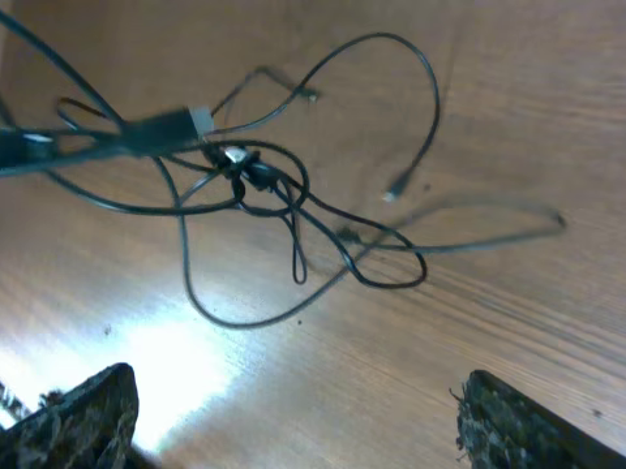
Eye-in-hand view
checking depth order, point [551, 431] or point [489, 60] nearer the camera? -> Point [551, 431]
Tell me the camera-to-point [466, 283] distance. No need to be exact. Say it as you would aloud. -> Thirty-five centimetres
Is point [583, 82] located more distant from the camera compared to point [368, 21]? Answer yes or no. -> No
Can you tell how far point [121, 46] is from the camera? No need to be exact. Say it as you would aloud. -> Fifty-eight centimetres
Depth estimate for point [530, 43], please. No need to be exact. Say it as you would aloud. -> Thirty-three centimetres
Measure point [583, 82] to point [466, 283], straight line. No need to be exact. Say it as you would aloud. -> Seventeen centimetres
